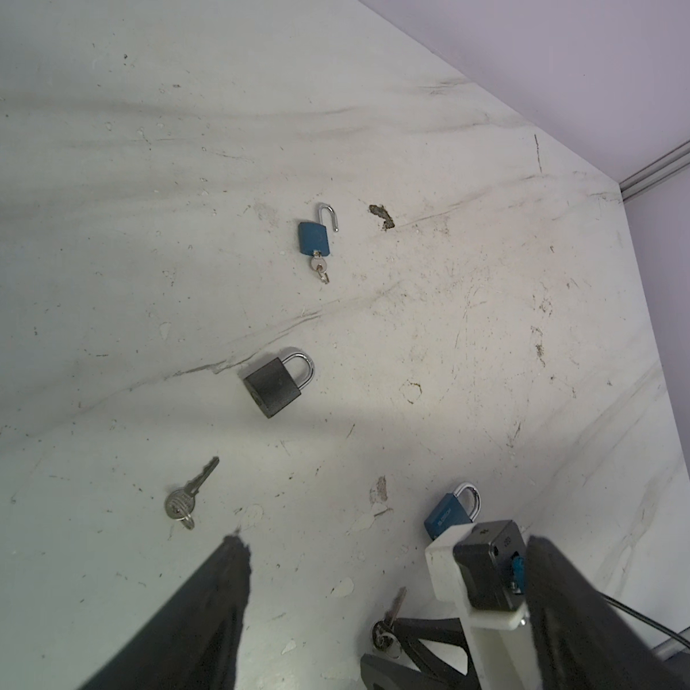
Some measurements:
To get the key at pixel (x=181, y=499) sliding away from the small blue padlock at pixel (x=449, y=513), which side of it do I hit, right or left, camera view?
[1] right [2] left
1
Which of the image's two halves, left or right, should you print if you want the small blue padlock at pixel (x=449, y=513) out of the print?
[1] left [2] right
1
Would a line sliding down from the top of the photo reach the small blue padlock at pixel (x=449, y=513) before the grey lock at pixel (x=273, y=386)?
[1] no [2] yes
1
If a waterline drawn on the image rose steadily from its bottom edge, which of the key at pixel (x=181, y=499) or the grey lock at pixel (x=273, y=386) would it reach first?
[1] the key [2] the grey lock
1
Suppose the grey lock at pixel (x=273, y=386) were carried across to the other side of the gripper. Would the gripper then be to the left of it, as the camera sees it?
[1] yes [2] no
1
Suppose a sheet of paper hides the photo's right half. Would most of the key at pixel (x=181, y=499) be hidden?
[1] no [2] yes
1
